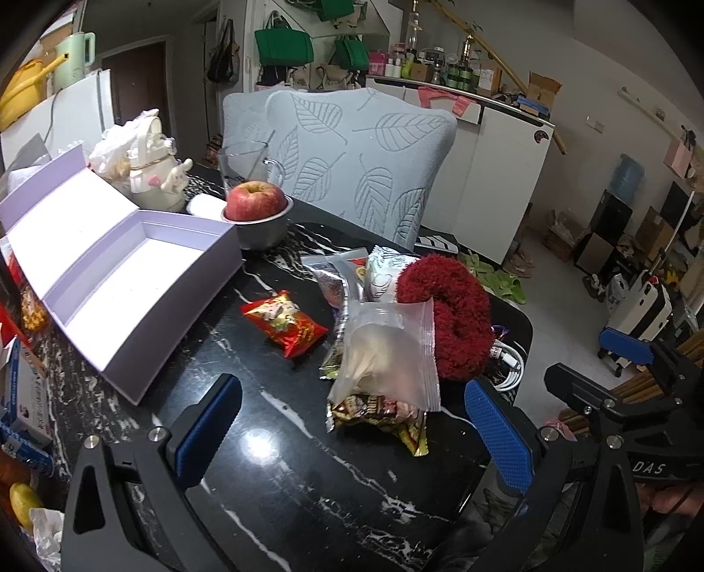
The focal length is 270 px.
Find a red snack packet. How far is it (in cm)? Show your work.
Position in the image: (286, 321)
Opposite edges: (262, 299), (311, 348)
Span in pixels = √((311 - 262)² + (348 - 299)²) = 69 px
Actual span ≈ 6.3 cm
Distance = focal length · actual span / span in pixels = 270 · 6.3 / 69 = 24.7 cm
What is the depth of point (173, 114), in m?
2.433
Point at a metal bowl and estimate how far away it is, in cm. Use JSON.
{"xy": [262, 236], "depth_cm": 32.1}
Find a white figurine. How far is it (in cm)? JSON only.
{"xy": [152, 174], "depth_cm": 32.2}
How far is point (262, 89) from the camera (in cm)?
144.8
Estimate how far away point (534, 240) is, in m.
1.991
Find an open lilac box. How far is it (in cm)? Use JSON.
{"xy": [132, 281], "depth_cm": 28.4}
